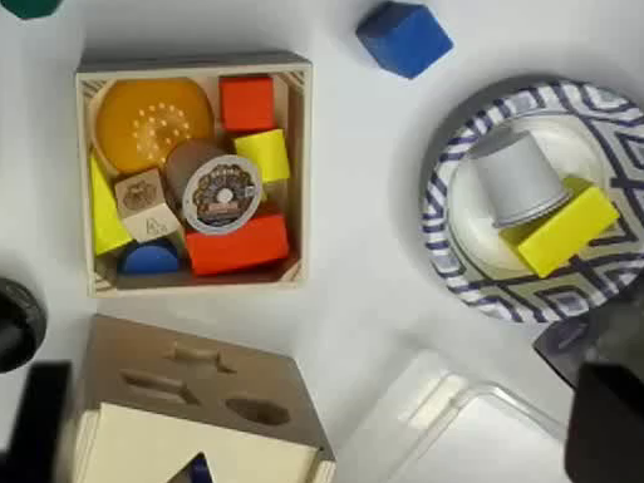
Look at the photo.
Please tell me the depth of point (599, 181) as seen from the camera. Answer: ~631 mm
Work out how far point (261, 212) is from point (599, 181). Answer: ~220 mm
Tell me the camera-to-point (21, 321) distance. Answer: ~547 mm
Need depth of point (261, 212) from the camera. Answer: ~559 mm
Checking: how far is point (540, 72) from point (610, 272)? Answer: ~133 mm
